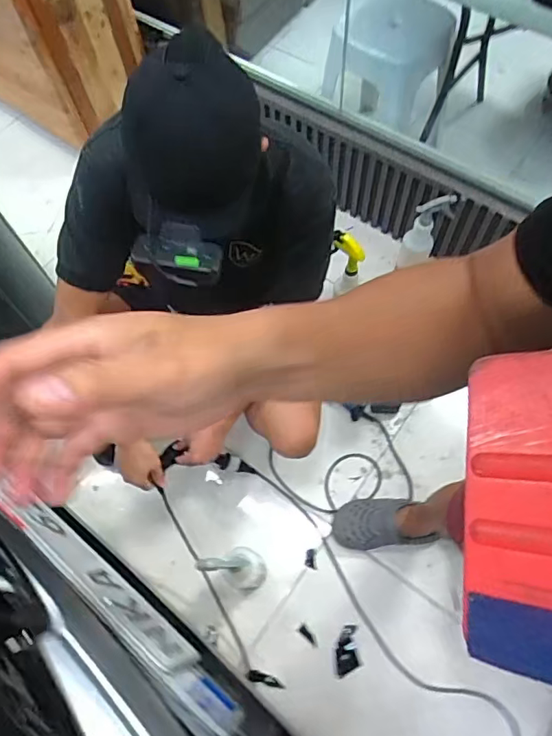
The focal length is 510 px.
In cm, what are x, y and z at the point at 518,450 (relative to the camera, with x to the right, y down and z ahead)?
(5.8, 2.0, 12.2)

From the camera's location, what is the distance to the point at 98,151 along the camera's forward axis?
0.743m

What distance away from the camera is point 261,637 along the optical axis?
114.8 cm

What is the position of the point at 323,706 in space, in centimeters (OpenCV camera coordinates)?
(10.2, 72.3, 109.5)

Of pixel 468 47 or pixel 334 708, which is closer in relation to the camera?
pixel 334 708

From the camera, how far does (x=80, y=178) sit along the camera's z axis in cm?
76.3

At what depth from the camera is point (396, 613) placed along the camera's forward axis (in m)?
1.164

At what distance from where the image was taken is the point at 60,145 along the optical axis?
1872 millimetres

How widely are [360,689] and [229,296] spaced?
2.915 feet

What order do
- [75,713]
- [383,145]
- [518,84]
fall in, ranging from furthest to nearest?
[518,84], [383,145], [75,713]

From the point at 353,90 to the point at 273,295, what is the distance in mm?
773

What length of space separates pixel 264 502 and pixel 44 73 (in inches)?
55.85

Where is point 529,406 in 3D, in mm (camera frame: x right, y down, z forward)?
(61, 9, 124)

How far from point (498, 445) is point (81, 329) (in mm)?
191

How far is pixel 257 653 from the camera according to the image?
1.132 m

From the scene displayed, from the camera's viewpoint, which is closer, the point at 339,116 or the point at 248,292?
the point at 248,292

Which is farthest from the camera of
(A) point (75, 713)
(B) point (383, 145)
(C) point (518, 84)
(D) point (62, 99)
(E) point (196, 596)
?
(C) point (518, 84)

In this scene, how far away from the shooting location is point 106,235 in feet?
2.747

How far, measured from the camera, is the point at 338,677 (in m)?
1.117

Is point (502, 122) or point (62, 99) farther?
point (502, 122)

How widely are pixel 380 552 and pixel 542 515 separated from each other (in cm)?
118.7

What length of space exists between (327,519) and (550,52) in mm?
1736

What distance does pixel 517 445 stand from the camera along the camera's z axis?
0.123 meters
